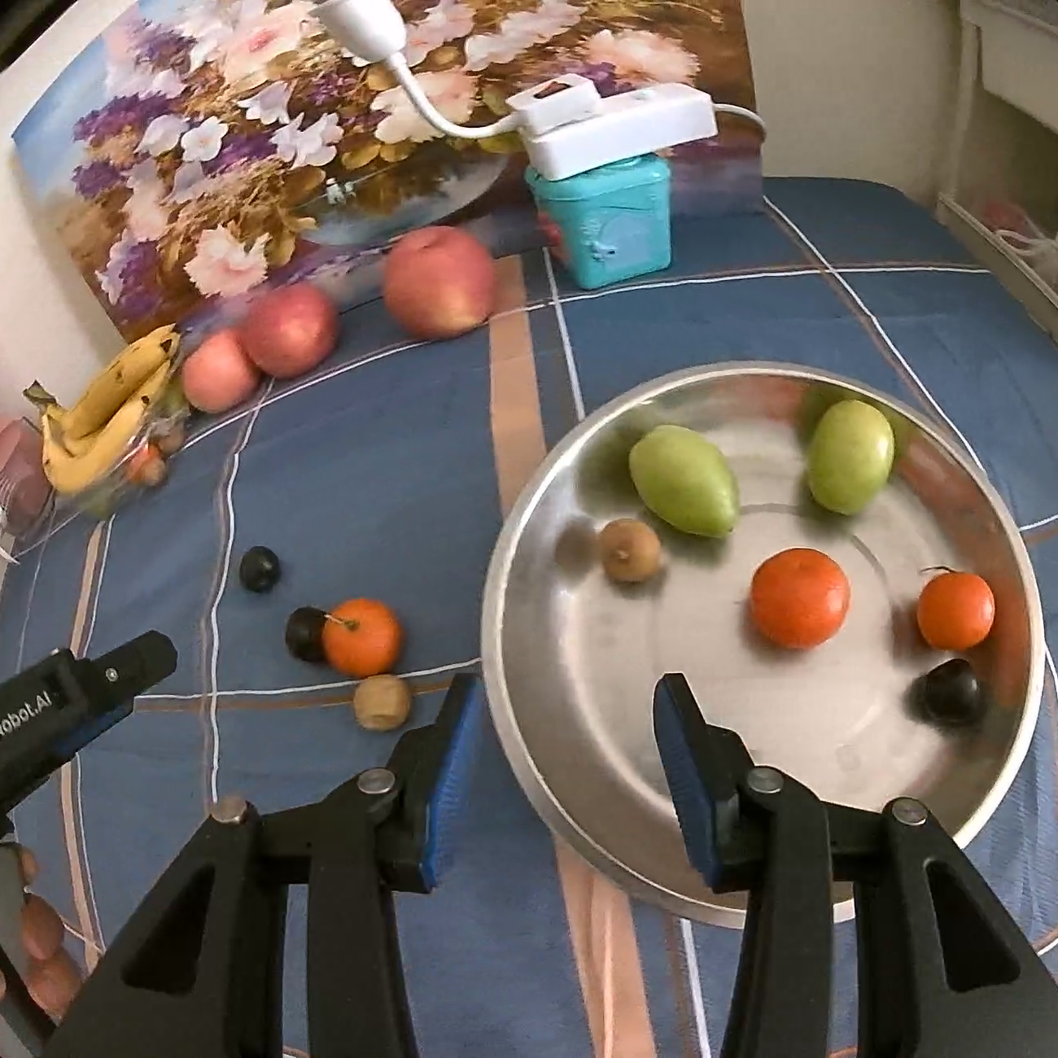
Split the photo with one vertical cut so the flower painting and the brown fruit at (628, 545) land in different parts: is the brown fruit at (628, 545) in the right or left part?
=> right
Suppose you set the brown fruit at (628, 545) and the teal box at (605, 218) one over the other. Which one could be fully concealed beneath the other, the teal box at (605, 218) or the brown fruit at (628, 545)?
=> the brown fruit
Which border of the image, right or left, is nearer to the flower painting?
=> left
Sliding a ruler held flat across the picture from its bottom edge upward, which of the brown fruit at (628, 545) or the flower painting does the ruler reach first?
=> the brown fruit
